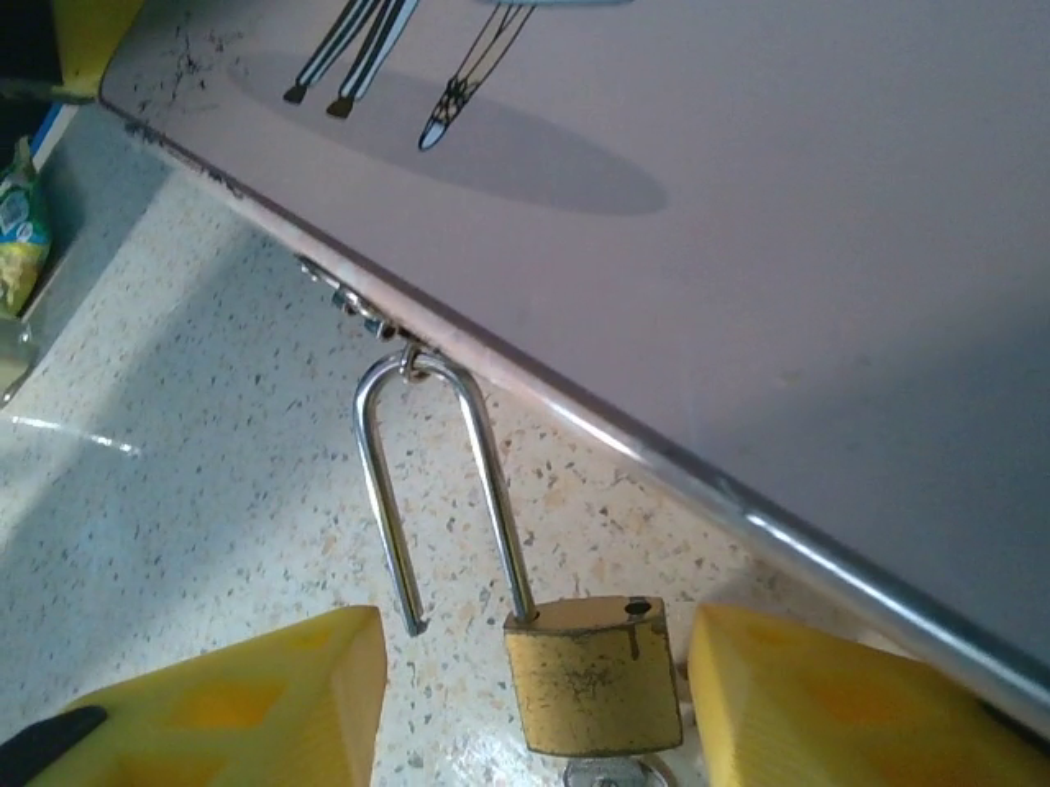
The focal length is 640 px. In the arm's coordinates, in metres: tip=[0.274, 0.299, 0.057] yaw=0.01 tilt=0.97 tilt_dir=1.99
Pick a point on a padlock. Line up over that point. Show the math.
Padlock: pixel (591, 669)
Going straight down, the gripper lands at: (553, 639)
Gap right in the image: about 0.005 m
Gap up in the image: about -0.004 m
Image right, in the arm's axes = (cos(yaw), sin(yaw)) = (cos(0.01), sin(0.01)) = (1.000, 0.010)
Image up, in the arm's axes = (-sin(yaw), cos(yaw)) = (-0.010, 1.000)
Move = gap right * image right + gap up * image up = 0.005 * (1.000, 0.010) + (-0.004) * (-0.010, 1.000) = (0.005, -0.004) m
Target = tip + move = (0.274, 0.299) + (0.005, -0.004) = (0.279, 0.295) m
Distance to move = sqrt(0.005^2 + (-0.004)^2) = 0.006 m
Already lined up (within 0.02 m)? 0.006 < 0.02, so yes
